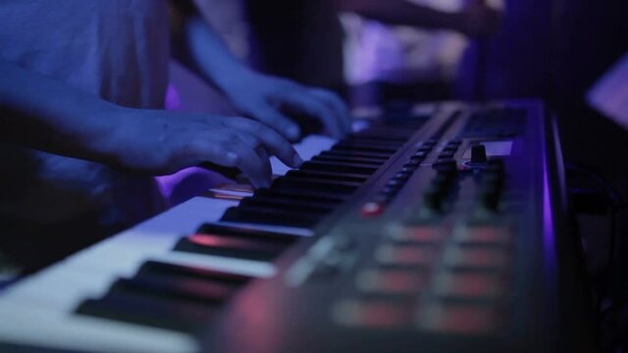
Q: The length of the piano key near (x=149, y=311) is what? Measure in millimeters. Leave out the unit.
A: 81
